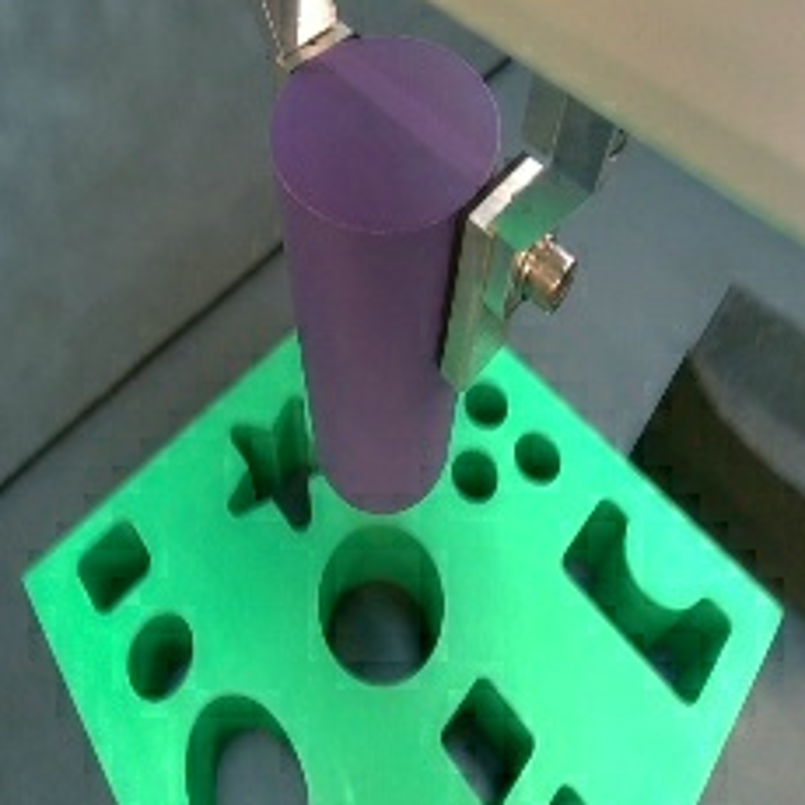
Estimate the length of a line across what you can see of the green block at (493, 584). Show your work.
Real span ≈ 31.1 cm
Opposite edges: (29, 584), (757, 584)
Apparent span = 757 - 29 = 728 px
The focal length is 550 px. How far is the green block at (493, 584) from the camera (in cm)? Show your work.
Depth = focal length · real span / apparent span = 550 · 31.1 / 728 = 23.5 cm
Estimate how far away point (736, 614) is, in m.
0.224
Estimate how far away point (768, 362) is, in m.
0.318
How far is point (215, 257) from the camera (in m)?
0.369
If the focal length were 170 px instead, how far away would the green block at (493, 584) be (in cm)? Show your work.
Depth = focal length · real span / apparent span = 170 · 31.1 / 728 = 7.3 cm
